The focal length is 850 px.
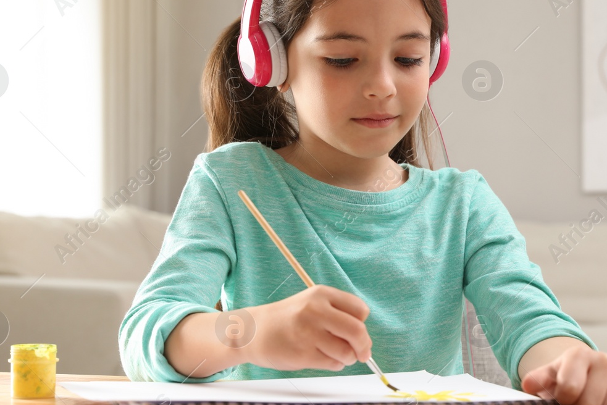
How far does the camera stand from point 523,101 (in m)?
3.42

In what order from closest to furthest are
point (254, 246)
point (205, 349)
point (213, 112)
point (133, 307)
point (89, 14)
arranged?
1. point (205, 349)
2. point (133, 307)
3. point (254, 246)
4. point (213, 112)
5. point (89, 14)

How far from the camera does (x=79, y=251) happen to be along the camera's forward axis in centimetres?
279

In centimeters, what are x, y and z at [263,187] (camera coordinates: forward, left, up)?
(112, 5, 2)

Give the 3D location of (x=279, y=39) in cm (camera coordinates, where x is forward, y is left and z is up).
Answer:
(108, 3, 21)

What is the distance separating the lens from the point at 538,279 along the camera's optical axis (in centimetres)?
98

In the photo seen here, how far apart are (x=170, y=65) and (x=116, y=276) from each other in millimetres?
1281

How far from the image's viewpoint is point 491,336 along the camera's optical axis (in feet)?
3.23

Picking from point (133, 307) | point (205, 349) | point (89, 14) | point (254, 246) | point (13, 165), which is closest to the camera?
point (205, 349)

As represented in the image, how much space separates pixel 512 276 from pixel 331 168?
0.30m

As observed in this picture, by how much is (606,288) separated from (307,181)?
6.94ft

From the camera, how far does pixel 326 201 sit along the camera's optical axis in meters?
1.11

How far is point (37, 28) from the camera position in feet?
9.87

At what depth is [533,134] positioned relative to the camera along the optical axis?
11.2 feet

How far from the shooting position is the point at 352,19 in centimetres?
98

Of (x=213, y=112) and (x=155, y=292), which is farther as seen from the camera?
(x=213, y=112)

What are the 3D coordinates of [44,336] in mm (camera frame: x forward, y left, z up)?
(2371, 706, -365)

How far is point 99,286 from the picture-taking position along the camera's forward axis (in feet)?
7.82

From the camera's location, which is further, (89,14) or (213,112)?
(89,14)

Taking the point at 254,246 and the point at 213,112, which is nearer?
the point at 254,246

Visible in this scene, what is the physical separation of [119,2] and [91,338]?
1.69 meters

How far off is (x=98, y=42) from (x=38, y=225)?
1.05 meters

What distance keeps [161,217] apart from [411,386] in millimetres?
2587
